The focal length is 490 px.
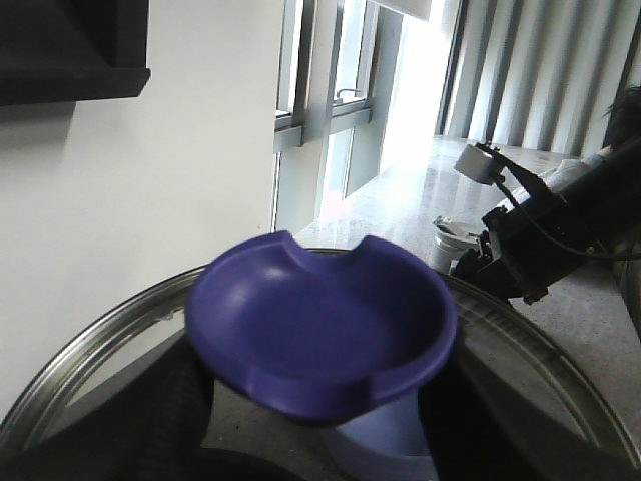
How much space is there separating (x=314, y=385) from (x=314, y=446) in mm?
422

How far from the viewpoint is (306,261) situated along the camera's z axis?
0.12 metres

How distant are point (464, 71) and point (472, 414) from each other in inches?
97.41

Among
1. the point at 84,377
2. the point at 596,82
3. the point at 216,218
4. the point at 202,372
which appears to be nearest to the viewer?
the point at 202,372

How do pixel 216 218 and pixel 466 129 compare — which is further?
pixel 466 129

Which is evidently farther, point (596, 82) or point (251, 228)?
point (596, 82)

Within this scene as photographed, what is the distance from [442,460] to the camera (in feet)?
0.31

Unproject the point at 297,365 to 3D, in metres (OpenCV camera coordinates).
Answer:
(-0.005, 0.028, 0.097)

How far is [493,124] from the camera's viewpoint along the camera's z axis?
2.38 meters

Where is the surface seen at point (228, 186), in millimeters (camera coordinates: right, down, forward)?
(-127, -46, 680)

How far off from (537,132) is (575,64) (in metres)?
0.32

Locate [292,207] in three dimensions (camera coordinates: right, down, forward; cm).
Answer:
(-10.4, -4.6, 181.7)

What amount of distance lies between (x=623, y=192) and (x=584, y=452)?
1.114 feet

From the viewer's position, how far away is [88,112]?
42.7 centimetres

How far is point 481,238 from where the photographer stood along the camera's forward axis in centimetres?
39.4

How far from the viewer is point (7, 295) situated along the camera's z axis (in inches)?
15.52

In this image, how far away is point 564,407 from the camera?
0.15 metres

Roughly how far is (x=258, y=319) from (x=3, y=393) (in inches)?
16.18

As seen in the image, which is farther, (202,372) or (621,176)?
(621,176)

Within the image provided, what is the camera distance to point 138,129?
48.8 cm

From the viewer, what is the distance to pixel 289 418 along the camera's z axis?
81mm

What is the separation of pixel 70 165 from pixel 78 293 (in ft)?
0.40

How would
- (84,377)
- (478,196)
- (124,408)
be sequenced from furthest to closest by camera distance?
(478,196) → (84,377) → (124,408)
